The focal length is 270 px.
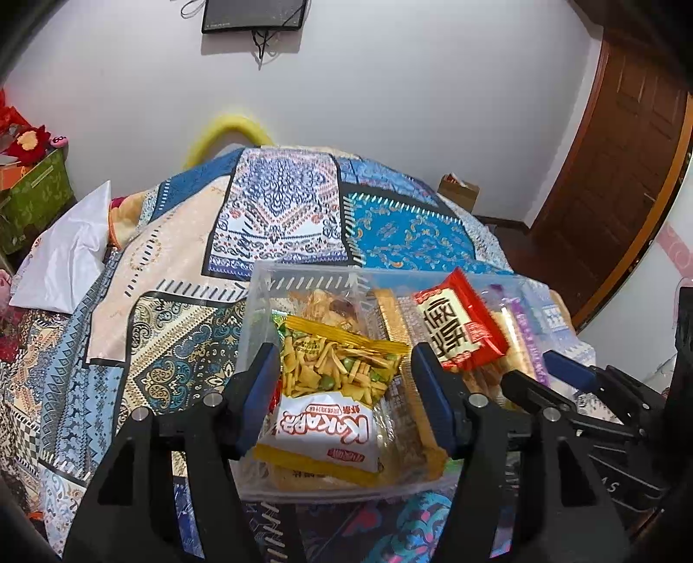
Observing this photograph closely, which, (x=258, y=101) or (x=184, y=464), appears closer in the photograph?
(x=184, y=464)

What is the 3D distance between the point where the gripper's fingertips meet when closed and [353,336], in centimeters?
0.9

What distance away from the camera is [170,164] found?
3.177ft

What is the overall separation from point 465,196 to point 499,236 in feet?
2.621

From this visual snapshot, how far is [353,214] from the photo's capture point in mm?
359

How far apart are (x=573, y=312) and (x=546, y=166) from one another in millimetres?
1069

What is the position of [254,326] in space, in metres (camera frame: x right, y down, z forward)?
(-0.059, 0.030, 0.162)

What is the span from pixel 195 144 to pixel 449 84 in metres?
1.239

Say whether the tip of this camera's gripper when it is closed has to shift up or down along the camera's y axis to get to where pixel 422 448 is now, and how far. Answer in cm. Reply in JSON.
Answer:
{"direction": "down", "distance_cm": 4.6}

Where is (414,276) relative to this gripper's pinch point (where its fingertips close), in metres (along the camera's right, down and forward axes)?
(0.053, -0.038, 0.076)

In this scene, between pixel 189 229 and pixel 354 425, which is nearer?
pixel 354 425

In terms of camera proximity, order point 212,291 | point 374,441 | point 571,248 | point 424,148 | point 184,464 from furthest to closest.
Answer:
point 571,248 > point 424,148 > point 212,291 > point 184,464 > point 374,441

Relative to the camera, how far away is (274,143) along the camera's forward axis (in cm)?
106.5

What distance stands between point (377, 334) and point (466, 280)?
8.4 centimetres

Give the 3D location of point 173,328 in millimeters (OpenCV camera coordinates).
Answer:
(-175, 49, 225)

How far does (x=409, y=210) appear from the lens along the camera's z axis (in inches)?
16.02

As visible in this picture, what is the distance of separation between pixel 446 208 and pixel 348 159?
0.209 meters

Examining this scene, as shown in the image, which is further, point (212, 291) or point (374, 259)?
point (374, 259)

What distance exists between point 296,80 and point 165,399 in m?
1.169

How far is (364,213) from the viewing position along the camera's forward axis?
36.5cm

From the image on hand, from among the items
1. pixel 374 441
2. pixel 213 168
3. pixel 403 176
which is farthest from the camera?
pixel 403 176

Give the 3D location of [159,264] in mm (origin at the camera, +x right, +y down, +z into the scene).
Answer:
(-217, -17, 253)

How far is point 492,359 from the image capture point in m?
0.144

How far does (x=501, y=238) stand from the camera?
5.549 feet

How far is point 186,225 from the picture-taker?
0.970ft

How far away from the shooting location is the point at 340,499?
0.103 meters

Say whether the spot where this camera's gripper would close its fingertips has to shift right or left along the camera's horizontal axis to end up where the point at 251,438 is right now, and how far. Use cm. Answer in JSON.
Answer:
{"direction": "left", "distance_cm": 3.1}
